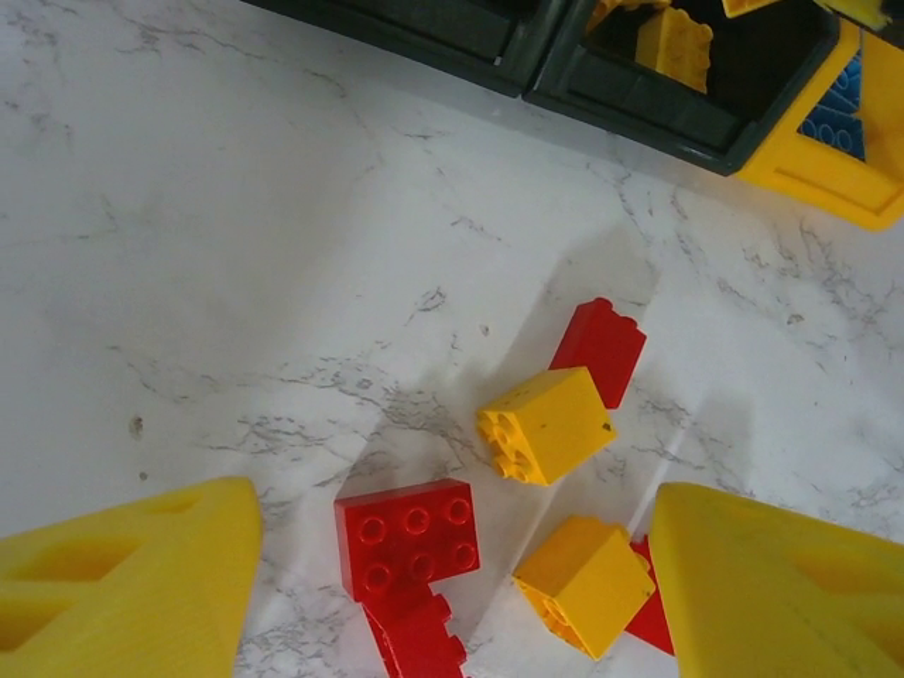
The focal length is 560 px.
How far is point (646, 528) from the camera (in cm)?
25.9
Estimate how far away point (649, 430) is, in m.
0.266
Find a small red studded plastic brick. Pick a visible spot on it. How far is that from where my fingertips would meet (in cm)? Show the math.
Where the fingertips would meet: at (455, 509), depth ≈ 9.5 cm
Small red studded plastic brick: at (406, 537), depth ≈ 19.2 cm
Forward = object depth - fingertip depth = 19.2 - 9.5 = 9.7 cm
Right of the fingertips ≈ -1.6 cm
Down from the fingertips ≈ 4.0 cm
Straight-line distance = √(forward² + right² + down²) = √(9.7² + (-1.6)² + 4.0²) = 10.6 cm
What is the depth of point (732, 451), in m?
0.287
